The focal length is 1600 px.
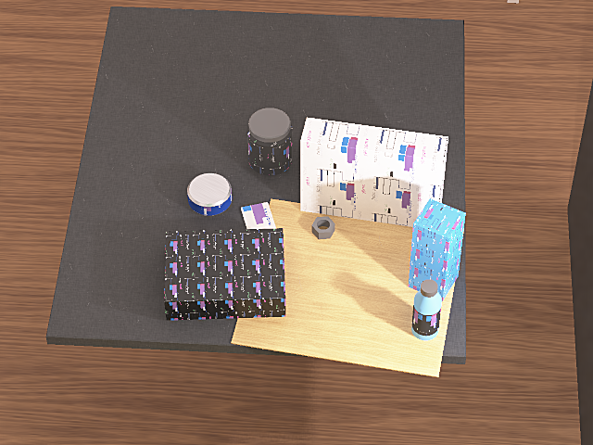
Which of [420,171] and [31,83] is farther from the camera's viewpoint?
[31,83]

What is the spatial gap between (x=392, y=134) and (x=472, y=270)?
3.003 feet

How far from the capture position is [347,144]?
2.919 meters

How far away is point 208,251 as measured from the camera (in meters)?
2.946

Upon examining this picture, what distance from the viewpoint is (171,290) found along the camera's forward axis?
2890 millimetres

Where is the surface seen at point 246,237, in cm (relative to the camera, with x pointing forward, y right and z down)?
(296.7, -9.2, 2.8)

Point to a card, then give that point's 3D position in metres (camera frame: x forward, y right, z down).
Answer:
(258, 216), at (3.072, -0.074, -0.012)

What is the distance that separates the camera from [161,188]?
312.1 centimetres

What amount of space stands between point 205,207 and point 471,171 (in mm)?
1103

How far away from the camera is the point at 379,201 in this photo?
3.014 metres

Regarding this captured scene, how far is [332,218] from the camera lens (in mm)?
3069

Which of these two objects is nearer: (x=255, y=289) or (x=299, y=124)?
(x=255, y=289)

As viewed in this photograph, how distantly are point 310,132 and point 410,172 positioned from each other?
0.644 ft

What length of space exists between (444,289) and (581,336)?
2.406 feet

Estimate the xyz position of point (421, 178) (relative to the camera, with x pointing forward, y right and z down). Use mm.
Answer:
(2941, 229, -81)

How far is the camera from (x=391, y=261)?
9.846 feet

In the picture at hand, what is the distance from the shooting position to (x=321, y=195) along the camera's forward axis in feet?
9.946

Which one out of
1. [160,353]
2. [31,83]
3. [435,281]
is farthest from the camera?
[31,83]
